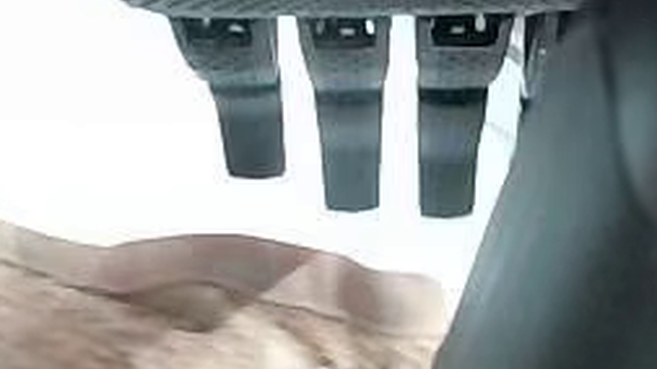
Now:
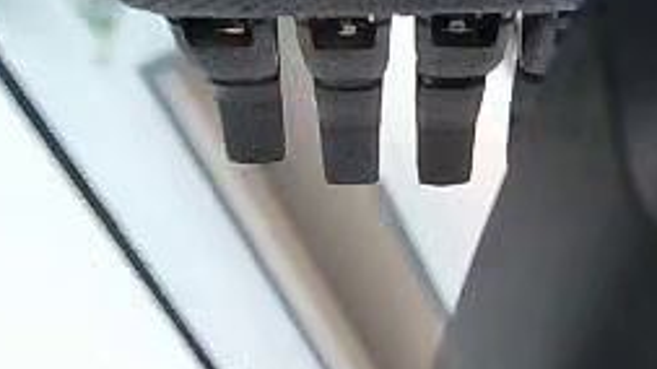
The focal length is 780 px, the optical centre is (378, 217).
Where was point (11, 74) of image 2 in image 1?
out of view
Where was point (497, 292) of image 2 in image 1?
on the gripper
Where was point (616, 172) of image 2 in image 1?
on the gripper
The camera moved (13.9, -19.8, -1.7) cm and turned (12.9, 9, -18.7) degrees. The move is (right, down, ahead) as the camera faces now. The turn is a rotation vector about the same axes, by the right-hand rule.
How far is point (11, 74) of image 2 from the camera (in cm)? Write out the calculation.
Match in image 1: out of view, so can't triangulate
Depth by eye ≈ 129.0 cm
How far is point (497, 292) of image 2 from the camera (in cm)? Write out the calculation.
Match in image 1: it moves with the camera, so can't triangulate
Depth by eye ≈ 6.9 cm
